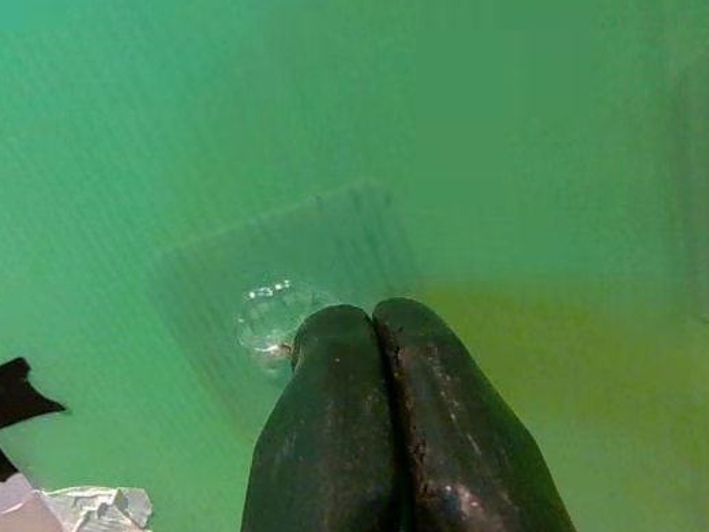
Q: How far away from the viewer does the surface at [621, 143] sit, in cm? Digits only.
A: 9.7
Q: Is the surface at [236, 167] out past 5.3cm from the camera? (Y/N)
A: Y
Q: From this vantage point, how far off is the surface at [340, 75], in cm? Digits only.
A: 9.3
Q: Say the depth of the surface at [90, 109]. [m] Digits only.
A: 0.098
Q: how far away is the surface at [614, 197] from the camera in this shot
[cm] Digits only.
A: 10.2
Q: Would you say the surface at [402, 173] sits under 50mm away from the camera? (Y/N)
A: N
